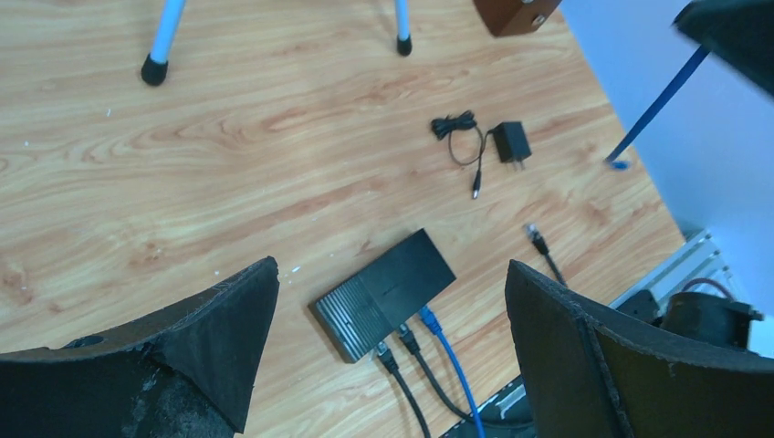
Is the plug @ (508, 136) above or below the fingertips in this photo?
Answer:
above
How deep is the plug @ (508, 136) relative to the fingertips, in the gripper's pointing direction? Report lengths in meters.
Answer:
0.323 meters
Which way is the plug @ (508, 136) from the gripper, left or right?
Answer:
right
